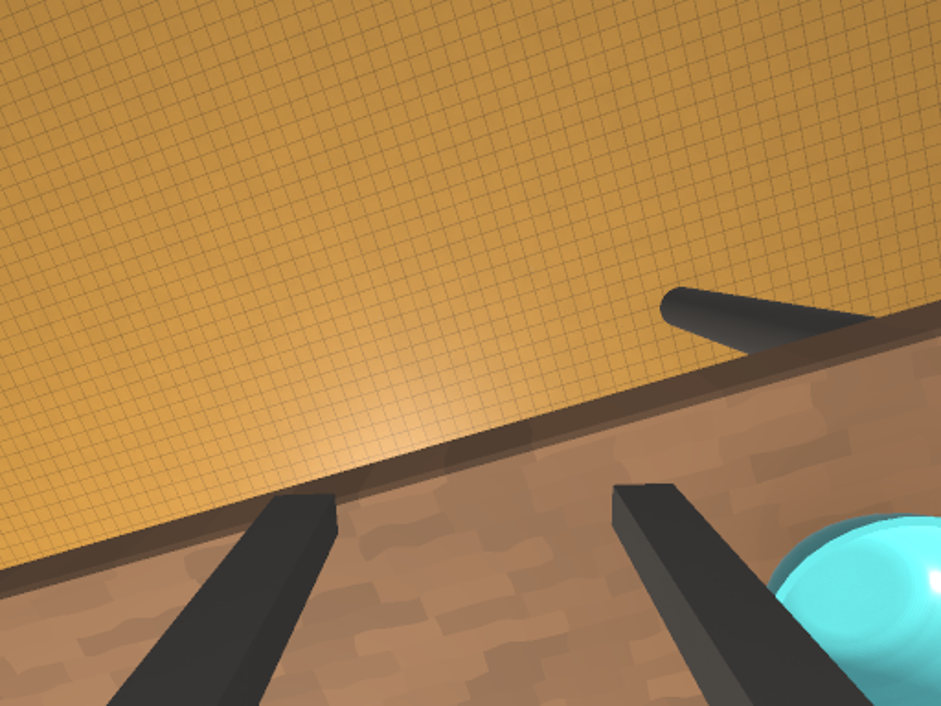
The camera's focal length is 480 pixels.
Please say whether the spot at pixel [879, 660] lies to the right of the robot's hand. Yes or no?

Yes

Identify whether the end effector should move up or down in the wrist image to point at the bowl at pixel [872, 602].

In the picture, down.

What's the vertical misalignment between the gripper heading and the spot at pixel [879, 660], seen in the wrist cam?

Go 8.1 cm down.

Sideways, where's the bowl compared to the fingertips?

Approximately 14.0 cm right.

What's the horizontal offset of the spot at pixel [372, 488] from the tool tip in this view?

Roughly 3.6 cm left.

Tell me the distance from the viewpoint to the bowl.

Approximately 16.9 cm.

